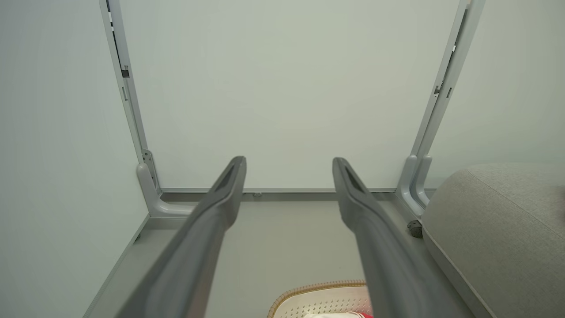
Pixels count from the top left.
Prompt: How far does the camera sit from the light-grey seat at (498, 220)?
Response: It's roughly 17.4in from the lens.

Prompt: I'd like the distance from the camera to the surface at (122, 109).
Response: That's 20.6in.

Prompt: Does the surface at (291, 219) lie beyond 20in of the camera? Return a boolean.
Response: True

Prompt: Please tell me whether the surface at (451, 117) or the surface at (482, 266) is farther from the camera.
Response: The surface at (451, 117) is farther.

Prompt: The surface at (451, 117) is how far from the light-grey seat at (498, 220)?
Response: Roughly 17.8in.

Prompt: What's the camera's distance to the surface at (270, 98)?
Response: 26.6in or so.

